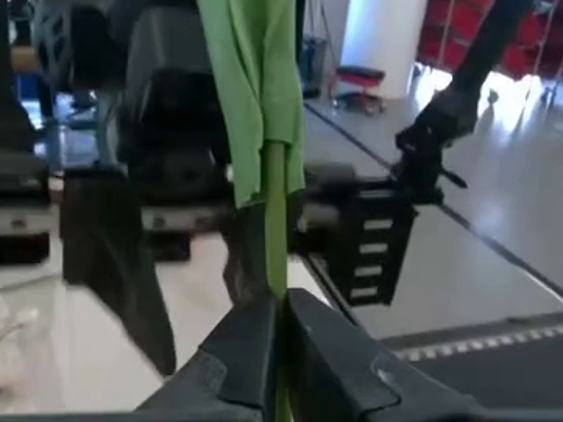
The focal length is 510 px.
| 3D distance between the stem at pixel <267, 173> and the spot at <86, 377> | 374 mm |
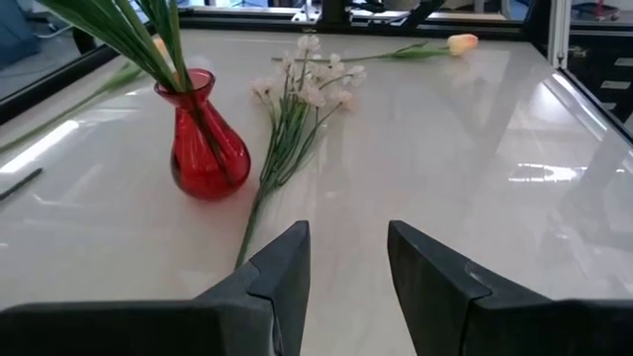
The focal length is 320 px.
| 3D distance between the spot at <147, 229> and the white spray at pixel <302, 94> | 215 mm |
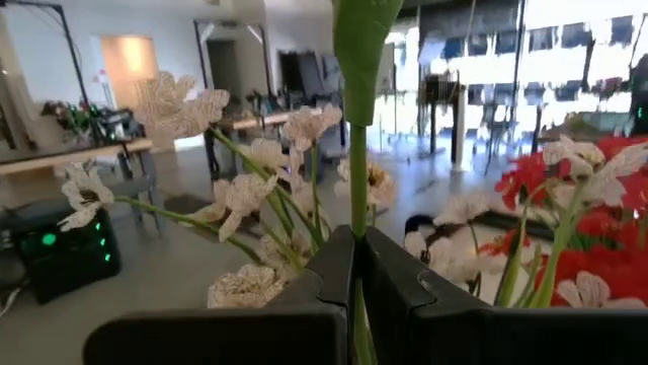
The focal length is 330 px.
| 3D distance between the spot at <602, 41> and the spot at <23, 241> | 5030 mm |
